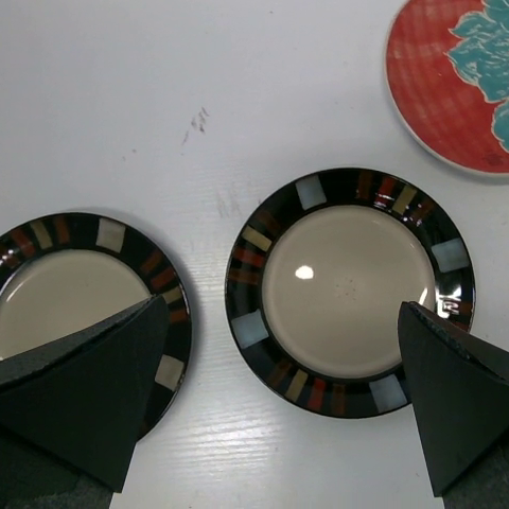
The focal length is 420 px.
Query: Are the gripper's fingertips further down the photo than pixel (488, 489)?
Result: no
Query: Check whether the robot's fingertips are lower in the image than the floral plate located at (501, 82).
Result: yes
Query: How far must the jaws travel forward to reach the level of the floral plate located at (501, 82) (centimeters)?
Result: 31
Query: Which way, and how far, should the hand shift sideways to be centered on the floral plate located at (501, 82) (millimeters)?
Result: 203 right
